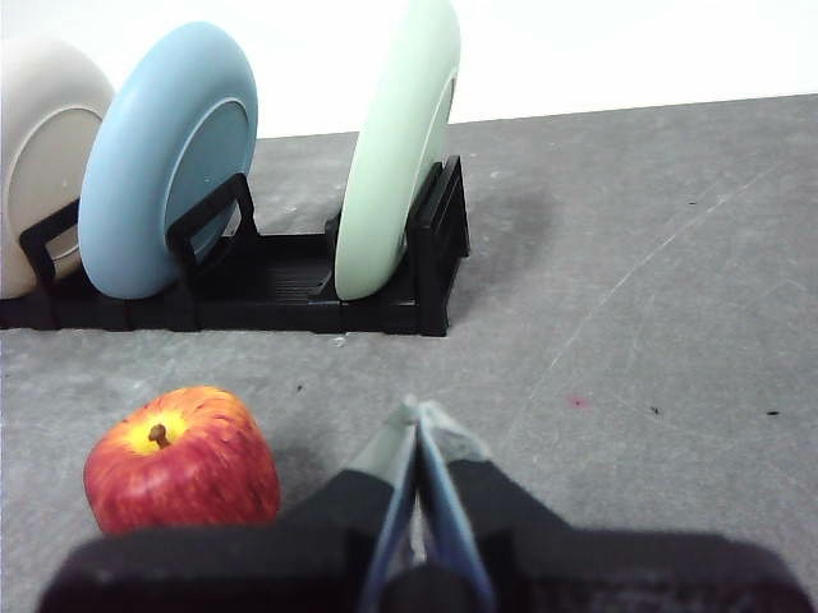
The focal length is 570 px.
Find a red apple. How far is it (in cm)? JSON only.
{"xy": [182, 461], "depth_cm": 21.6}
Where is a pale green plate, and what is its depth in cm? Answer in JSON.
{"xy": [399, 141], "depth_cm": 28.5}
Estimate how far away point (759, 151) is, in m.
0.536
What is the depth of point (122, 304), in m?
0.409
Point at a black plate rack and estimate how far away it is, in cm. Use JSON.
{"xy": [257, 289], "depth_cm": 44.2}
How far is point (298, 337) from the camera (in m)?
0.388
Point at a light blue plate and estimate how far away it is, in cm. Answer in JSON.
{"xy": [165, 160], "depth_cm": 33.7}
